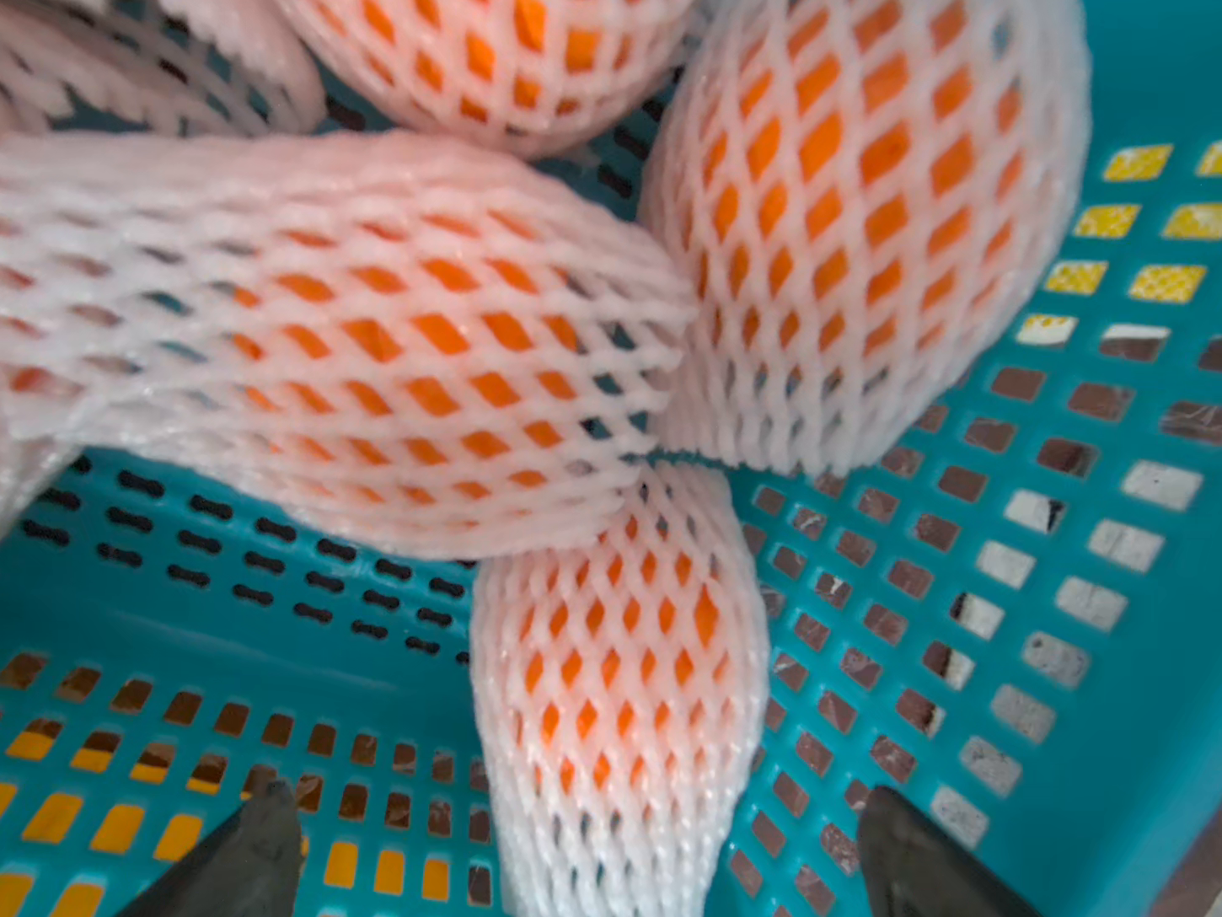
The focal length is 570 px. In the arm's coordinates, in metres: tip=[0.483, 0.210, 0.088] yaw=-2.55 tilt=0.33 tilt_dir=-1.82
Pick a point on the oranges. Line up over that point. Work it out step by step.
Oranges: at (609, 675)
Going straight down, the gripper lands at: (560, 753)
Offset right in the image ≈ 0.011 m
Offset up in the image ≈ 0.012 m
Image right, in the arm's axes = (cos(yaw), sin(yaw)) = (cos(-2.55), sin(-2.55)) = (-0.830, -0.558)
Image up, in the arm's axes = (-sin(yaw), cos(yaw)) = (0.558, -0.830)
Move = offset right · image right + offset up · image up = 0.011 · (-0.830, -0.558) + 0.012 · (0.558, -0.830) = (-0.002, -0.016) m
Target = tip + move = (0.483, 0.210) + (-0.002, -0.016) = (0.481, 0.194) m
Distance to move = √((-0.002)² + (-0.016)²) = 0.016 m
Lined up before the move (within 0.02 m)? 0.016 < 0.02, so yes
